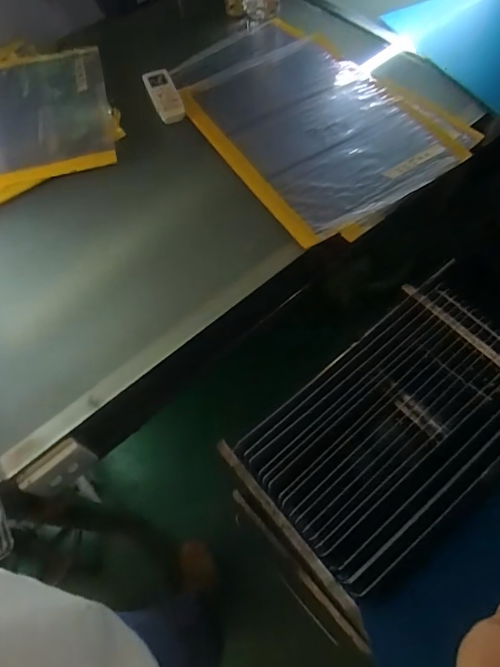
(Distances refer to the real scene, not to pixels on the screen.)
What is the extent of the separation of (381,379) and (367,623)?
0.327 metres

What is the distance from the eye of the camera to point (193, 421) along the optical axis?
4.406 feet

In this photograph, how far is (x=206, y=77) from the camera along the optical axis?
3.000 feet

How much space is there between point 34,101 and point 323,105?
22.65 inches

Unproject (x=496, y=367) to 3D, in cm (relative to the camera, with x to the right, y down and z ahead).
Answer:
(37.1, 5.0, 66.7)

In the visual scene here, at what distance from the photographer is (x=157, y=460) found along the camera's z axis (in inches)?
51.03

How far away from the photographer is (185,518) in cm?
118.3

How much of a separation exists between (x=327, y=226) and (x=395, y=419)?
1.034 ft

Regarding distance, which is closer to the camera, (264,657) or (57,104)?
(57,104)

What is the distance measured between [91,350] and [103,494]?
71.4 centimetres

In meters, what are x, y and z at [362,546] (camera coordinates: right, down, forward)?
(0.154, 0.292, 0.607)

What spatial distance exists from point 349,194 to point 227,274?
0.251 meters

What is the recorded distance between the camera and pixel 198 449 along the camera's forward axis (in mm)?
1303

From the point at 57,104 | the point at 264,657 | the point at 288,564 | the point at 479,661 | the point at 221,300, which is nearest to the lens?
the point at 479,661

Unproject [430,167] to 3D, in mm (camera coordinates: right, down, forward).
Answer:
(315, -290, 773)

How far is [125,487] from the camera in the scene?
125.2 cm

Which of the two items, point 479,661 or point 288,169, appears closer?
point 479,661

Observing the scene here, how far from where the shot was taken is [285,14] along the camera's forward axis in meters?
1.038

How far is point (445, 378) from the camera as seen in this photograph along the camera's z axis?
667mm

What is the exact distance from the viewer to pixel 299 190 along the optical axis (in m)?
0.760

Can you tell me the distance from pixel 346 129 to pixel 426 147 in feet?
0.492

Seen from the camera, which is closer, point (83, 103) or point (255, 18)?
point (83, 103)

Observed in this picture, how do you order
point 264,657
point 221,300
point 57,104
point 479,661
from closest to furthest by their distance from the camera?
point 479,661, point 221,300, point 57,104, point 264,657
